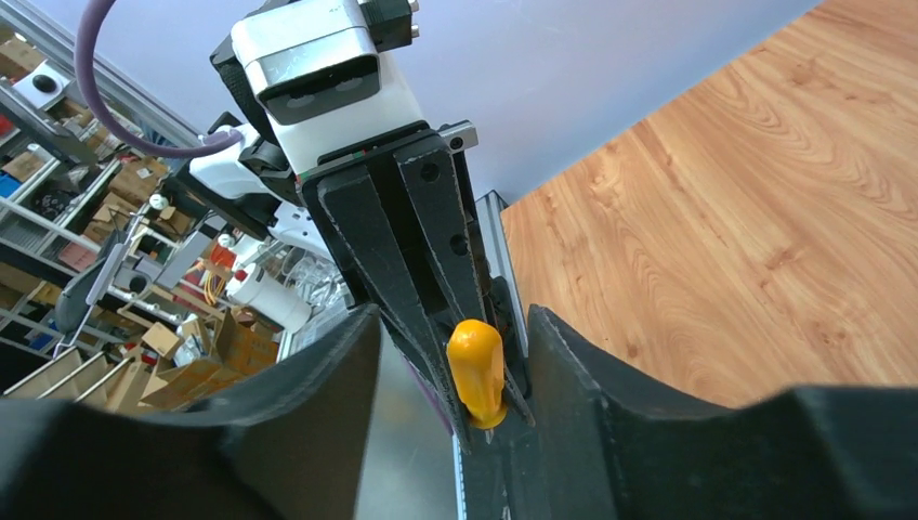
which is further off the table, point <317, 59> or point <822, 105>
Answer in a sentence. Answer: The one that's higher is point <317, 59>.
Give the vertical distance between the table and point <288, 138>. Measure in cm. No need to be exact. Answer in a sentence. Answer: Relative to the table, the height of point <288, 138> is 42cm.
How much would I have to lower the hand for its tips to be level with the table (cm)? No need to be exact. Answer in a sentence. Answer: The tool tip's height over the table is 36cm.
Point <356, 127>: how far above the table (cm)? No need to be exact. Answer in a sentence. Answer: Measured up from the table, point <356, 127> is at 40cm.
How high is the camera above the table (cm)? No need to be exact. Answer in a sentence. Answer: The camera is 45cm above the table.
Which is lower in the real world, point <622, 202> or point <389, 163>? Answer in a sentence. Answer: Of point <622, 202> and point <389, 163>, point <622, 202> is lower.
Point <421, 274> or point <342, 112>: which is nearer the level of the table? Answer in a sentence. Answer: Of point <421, 274> and point <342, 112>, point <421, 274> is lower.
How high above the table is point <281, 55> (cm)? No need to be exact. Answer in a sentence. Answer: Point <281, 55> is 44cm above the table.
